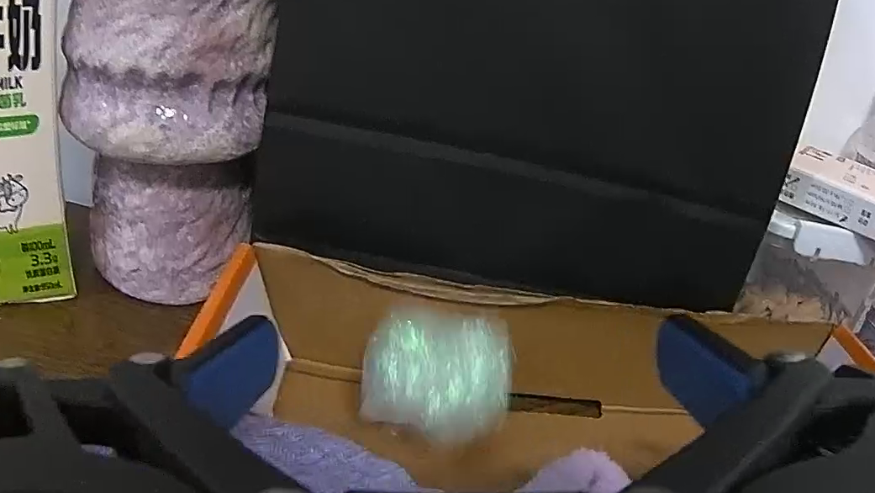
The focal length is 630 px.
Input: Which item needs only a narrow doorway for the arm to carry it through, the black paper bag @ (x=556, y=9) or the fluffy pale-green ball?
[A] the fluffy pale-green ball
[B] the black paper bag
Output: A
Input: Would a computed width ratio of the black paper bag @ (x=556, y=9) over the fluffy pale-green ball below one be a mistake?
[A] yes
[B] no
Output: A
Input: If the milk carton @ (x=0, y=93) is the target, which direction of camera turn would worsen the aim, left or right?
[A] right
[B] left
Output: A
